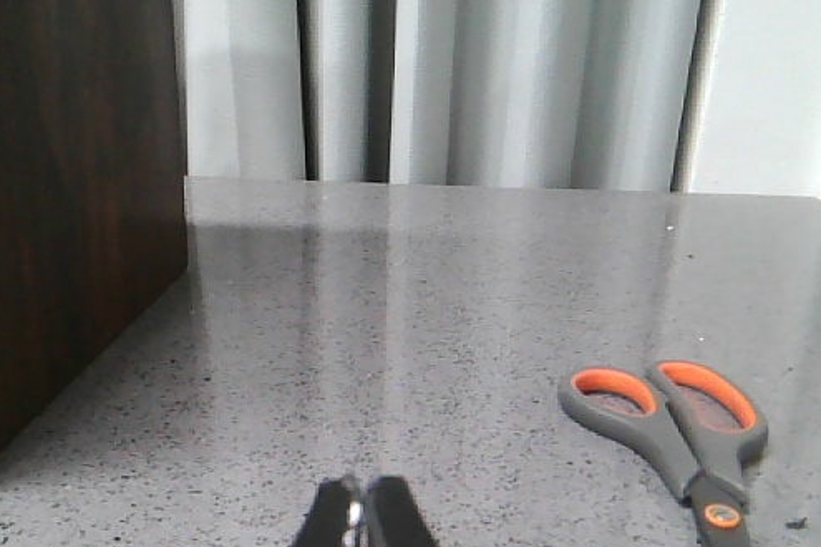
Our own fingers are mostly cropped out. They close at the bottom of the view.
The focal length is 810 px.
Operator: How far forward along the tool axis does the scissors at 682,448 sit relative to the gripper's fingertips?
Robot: 6.6 inches
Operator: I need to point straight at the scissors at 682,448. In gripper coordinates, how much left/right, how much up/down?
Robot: right by 4.7 inches; down by 3.3 inches
